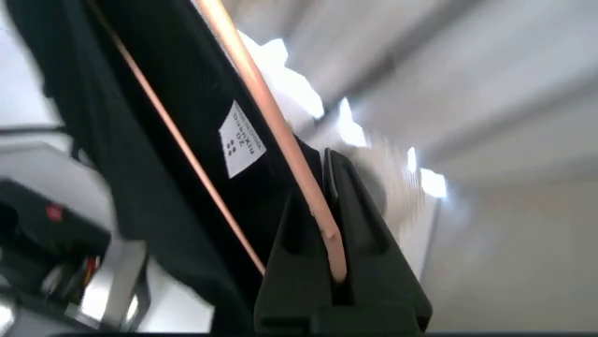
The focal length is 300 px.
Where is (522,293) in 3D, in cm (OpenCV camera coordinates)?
(79.9, 44.6, 105.7)

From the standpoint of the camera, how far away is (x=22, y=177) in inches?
27.56

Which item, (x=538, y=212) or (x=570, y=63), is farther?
(x=538, y=212)

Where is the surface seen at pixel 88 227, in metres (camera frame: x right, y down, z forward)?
(-0.514, 0.146, 0.726)

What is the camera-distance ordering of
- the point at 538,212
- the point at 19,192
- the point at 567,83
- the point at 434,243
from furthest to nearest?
the point at 434,243
the point at 538,212
the point at 567,83
the point at 19,192

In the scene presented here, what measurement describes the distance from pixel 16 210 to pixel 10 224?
4.1 cm

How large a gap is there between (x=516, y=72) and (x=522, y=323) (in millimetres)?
839

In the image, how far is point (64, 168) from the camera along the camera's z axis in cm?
75.1

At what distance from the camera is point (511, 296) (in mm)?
1083

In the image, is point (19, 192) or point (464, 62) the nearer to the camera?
point (19, 192)

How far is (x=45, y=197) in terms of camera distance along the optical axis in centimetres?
70.5

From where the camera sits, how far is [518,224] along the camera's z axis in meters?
1.173

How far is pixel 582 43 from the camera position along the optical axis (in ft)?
2.553

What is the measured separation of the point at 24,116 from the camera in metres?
0.944

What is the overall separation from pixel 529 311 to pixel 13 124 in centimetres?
180.4

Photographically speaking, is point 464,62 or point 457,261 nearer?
point 464,62

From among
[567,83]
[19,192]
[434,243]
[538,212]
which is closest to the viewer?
[19,192]

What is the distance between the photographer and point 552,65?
0.858 m

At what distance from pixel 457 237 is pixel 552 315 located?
0.450 metres

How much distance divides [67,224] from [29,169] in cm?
16.0

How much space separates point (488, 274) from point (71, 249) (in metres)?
1.405

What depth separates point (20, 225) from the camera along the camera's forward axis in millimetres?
702

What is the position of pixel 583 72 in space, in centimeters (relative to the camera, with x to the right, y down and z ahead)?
(80.4, -26.9, 83.8)
